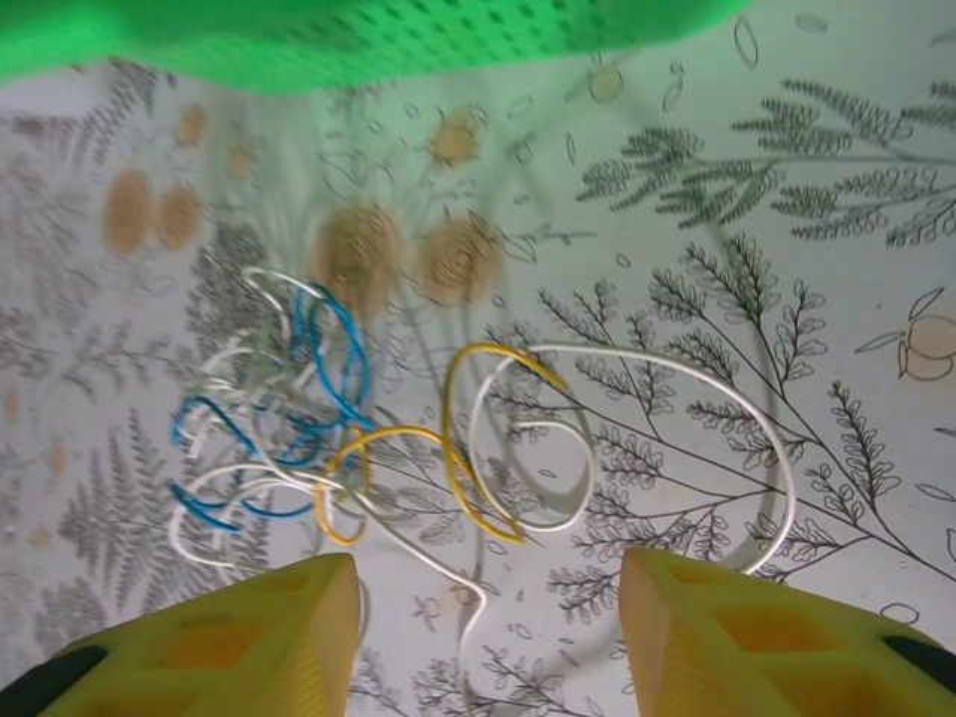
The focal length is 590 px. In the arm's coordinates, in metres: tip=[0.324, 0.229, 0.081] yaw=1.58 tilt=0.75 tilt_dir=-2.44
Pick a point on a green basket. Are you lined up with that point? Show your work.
Green basket: pixel (257, 45)
Going straight down, the gripper lands at: (617, 519)
Offset right in the picture ≈ -0.074 m
Offset up in the picture ≈ 0.125 m
Picture right, in the arm's axes = (cos(yaw), sin(yaw)) = (cos(1.58), sin(1.58)) = (-0.009, 1.000)
Picture up, in the arm's axes = (-sin(yaw), cos(yaw)) = (-1.000, -0.009)
Move = offset right × picture right + offset up × picture up = -0.074 × (-0.009, 1.000) + 0.125 × (-1.000, -0.009) = (-0.124, -0.075) m
Target = tip + move = (0.324, 0.229) + (-0.124, -0.075) = (0.200, 0.154) m
Length of the move = √((-0.124)² + (-0.075)²) = 0.145 m
Lined up (within 0.02 m)? 0.145 ≥ 0.02, so no
